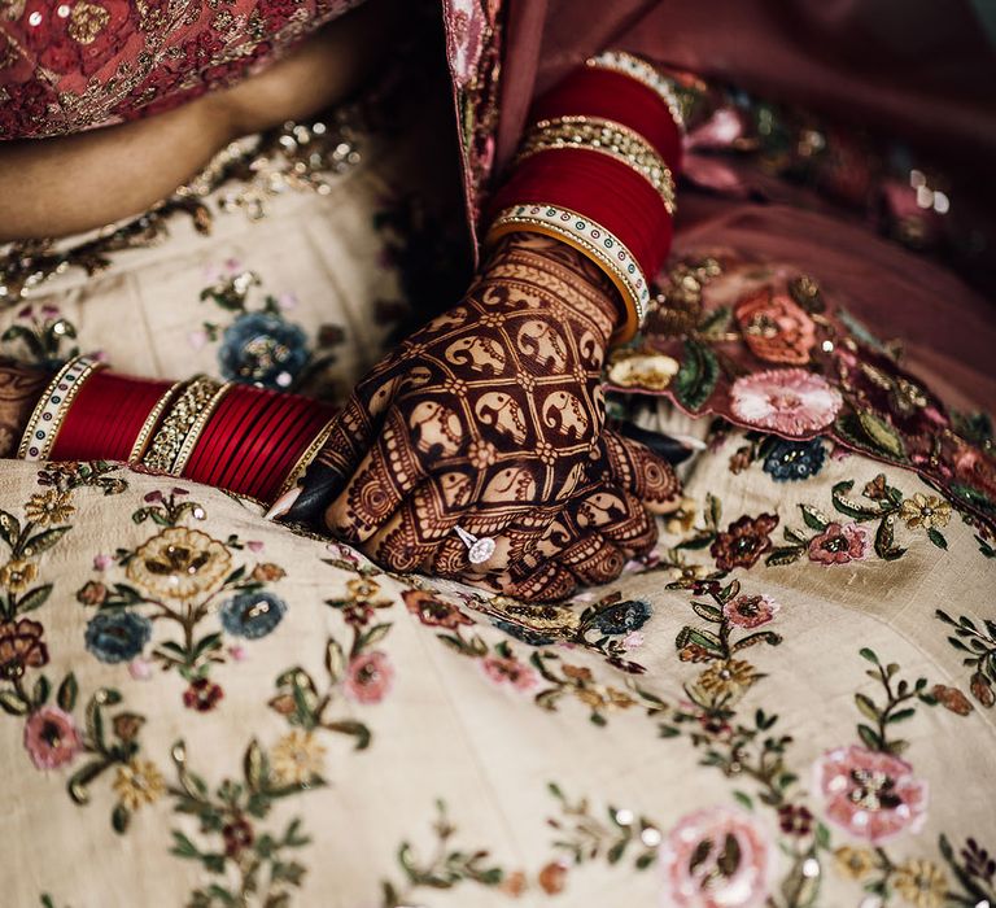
Quick one: depth of the red bangle at x=594, y=199 (millimetres)?
Answer:
557 millimeters or so.
How much distance separates the camera from the gold studded bangle at x=603, y=144 (millimetres)?
Answer:
Approximately 579 millimeters.
Which of these is closer to the viewer: point x=438, y=418 or point x=890, y=7?
Answer:
Closer: point x=438, y=418
